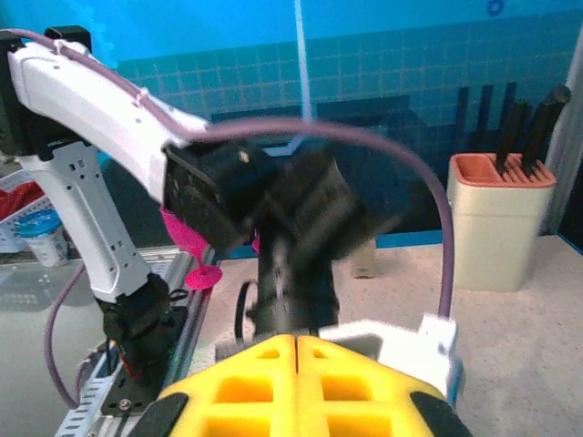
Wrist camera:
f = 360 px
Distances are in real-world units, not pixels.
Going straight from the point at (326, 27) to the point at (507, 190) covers 15.6 inches.
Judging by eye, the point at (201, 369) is 20.6 inches from the camera.
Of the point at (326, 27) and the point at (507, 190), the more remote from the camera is the point at (326, 27).
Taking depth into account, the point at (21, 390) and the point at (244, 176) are 21.1 inches apart.
